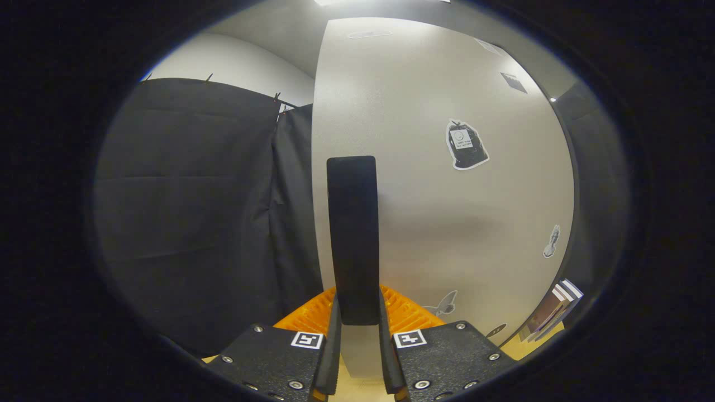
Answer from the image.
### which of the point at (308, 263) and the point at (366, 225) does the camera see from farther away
The point at (308, 263)

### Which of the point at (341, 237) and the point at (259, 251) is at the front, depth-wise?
The point at (341, 237)

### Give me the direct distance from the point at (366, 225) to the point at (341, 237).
Approx. 2.0 cm

